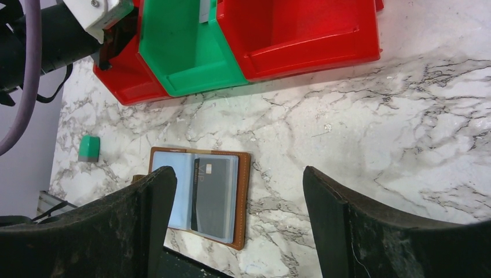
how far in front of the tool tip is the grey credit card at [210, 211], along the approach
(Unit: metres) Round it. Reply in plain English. The along-axis distance from the fingertips to the grey credit card at [210, 211] works out to 0.04 m.
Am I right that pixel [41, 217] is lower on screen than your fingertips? Yes.
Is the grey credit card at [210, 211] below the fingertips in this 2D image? Yes.
